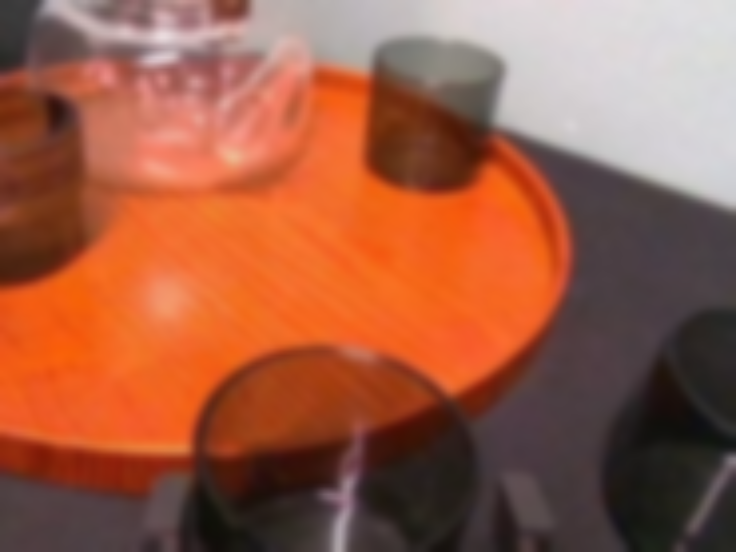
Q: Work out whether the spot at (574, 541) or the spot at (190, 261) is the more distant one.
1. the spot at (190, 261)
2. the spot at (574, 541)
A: 1.
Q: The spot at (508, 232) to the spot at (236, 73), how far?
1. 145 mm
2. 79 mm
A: 1.
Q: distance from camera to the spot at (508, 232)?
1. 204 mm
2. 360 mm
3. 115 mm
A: 2.
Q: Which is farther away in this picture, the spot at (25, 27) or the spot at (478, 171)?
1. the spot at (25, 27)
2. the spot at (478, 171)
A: 1.
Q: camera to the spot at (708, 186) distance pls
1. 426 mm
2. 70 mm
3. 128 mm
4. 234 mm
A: 1.
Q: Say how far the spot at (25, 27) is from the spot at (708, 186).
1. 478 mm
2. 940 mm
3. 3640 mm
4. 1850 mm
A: 1.
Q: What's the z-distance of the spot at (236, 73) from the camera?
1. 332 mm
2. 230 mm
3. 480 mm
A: 1.
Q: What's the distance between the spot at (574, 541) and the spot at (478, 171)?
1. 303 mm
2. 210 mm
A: 2.
